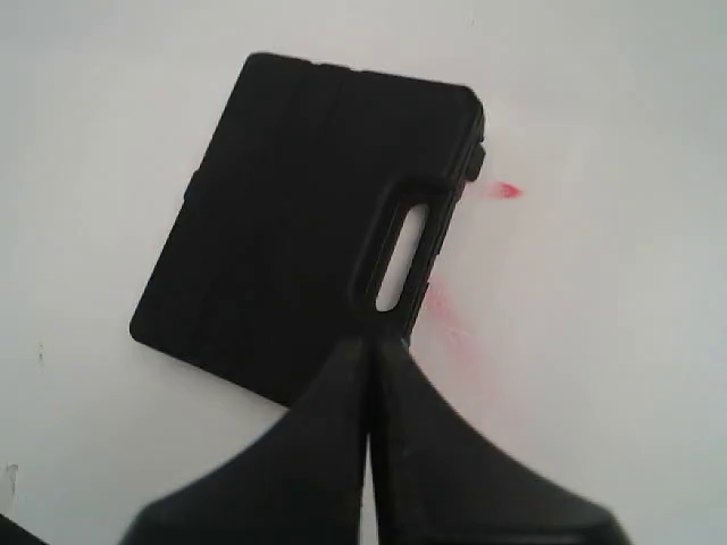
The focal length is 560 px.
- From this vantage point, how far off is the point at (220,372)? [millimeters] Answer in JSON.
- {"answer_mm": 428}
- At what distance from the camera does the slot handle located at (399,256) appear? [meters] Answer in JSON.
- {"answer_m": 0.462}
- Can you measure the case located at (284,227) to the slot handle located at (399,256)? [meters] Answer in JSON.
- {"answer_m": 0.097}
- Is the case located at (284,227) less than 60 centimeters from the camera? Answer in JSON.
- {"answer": true}
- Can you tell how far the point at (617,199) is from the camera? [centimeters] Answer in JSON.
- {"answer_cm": 42.1}
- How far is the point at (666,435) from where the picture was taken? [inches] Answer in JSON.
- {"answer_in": 14.7}
